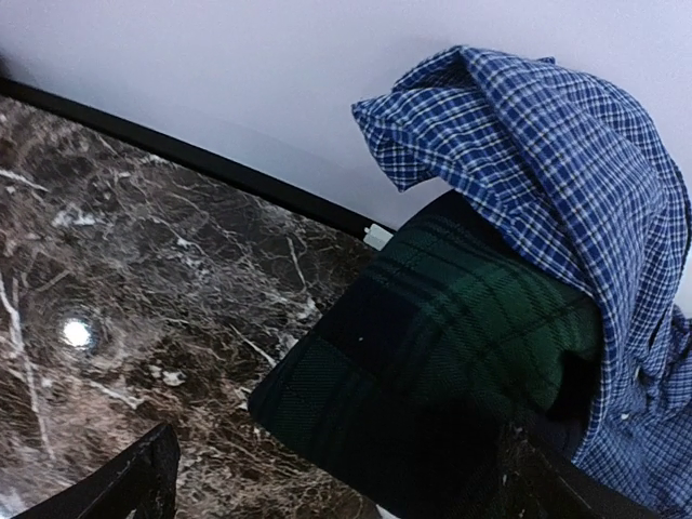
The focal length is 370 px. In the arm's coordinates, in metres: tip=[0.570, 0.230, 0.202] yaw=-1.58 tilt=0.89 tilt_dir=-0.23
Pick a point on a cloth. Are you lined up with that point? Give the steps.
Cloth: at (450, 341)
Spot straight below the gripper: (320, 442)
Offset right in the picture ≈ 0.033 m
Offset up in the picture ≈ 0.029 m
Picture right, in the arm's axes = (cos(yaw), sin(yaw)) = (cos(-1.58), sin(-1.58)) = (-0.009, -1.000)
Picture up, in the arm's axes = (-sin(yaw), cos(yaw)) = (1.000, -0.009)
Move = offset right × picture right + offset up × picture up = 0.033 × (-0.009, -1.000) + 0.029 × (1.000, -0.009) = (0.029, -0.033) m
Goal = tip + move = (0.570, 0.230) + (0.029, -0.033) = (0.599, 0.197) m
Length of the move = √(0.029² + (-0.033)²) = 0.044 m
Lined up (within 0.02 m)? 0.044 ≥ 0.02, so no
